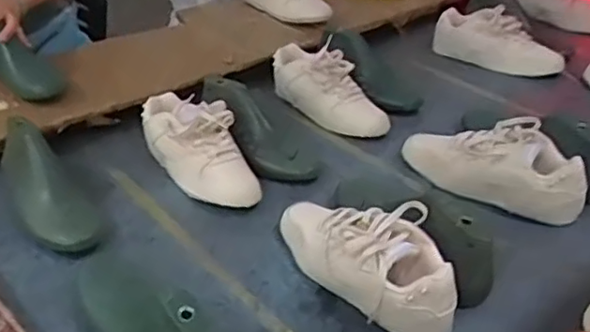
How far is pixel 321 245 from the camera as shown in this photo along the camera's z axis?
2.516ft

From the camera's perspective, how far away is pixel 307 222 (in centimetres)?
80.5

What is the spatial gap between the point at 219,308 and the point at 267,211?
0.671ft

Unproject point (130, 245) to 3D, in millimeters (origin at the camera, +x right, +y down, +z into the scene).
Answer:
(-211, 102, 811)

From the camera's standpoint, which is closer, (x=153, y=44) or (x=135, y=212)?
(x=135, y=212)

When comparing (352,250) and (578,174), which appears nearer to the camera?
(352,250)

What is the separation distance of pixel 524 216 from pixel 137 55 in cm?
82.1

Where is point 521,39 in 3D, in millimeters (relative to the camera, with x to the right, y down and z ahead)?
(474, -264, 1337)

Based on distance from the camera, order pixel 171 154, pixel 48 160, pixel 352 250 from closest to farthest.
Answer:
pixel 352 250
pixel 48 160
pixel 171 154

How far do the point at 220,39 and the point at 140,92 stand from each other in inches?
8.22

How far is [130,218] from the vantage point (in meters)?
0.858

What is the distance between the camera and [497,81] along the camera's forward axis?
54.26 inches

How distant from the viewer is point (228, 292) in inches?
29.44

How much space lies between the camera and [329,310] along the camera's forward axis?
72.9 cm

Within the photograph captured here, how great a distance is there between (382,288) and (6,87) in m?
0.760

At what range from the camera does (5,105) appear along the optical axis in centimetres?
104.7

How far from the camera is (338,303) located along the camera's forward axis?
0.737 m

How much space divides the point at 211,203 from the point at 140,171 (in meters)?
0.154

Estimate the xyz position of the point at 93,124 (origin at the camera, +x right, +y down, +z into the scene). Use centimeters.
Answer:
(-33.8, -7.0, 105.3)

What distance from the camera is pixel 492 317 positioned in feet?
2.311

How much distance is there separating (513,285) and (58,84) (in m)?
0.779

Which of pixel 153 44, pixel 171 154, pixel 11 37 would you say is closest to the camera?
pixel 171 154
